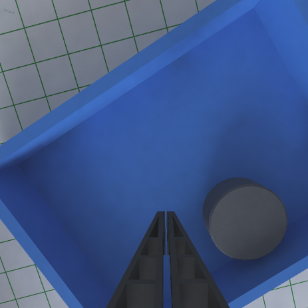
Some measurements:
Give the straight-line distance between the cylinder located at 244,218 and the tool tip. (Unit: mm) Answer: Close to 42 mm.
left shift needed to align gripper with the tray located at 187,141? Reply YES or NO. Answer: NO.
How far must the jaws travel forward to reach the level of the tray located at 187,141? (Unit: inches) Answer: Approx. 1 in.
